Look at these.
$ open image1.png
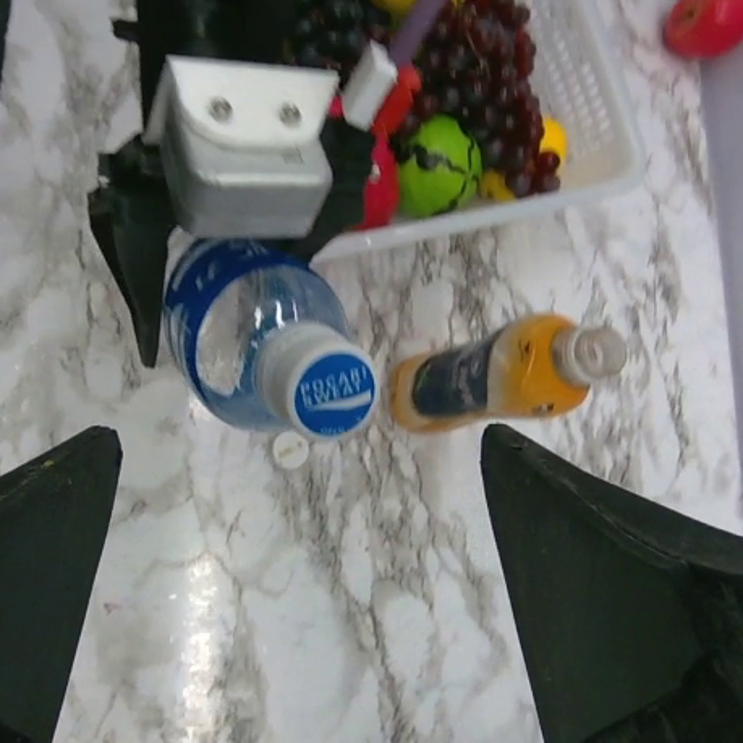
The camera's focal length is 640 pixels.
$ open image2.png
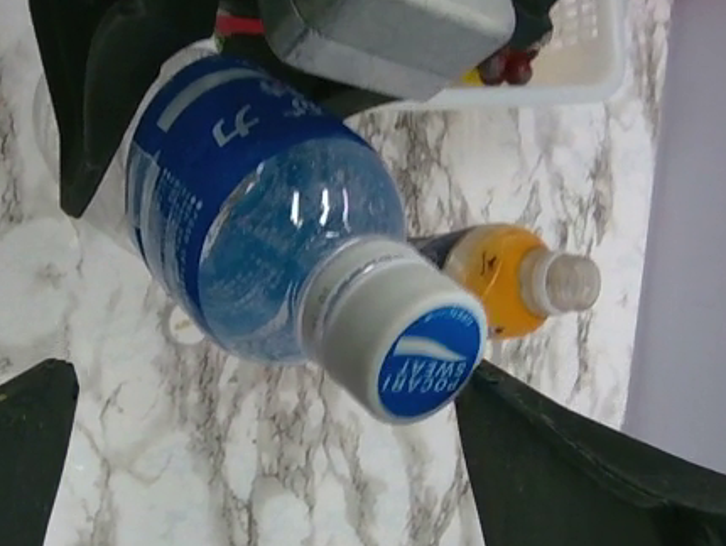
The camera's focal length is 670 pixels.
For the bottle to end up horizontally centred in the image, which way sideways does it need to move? left
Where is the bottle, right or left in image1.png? right
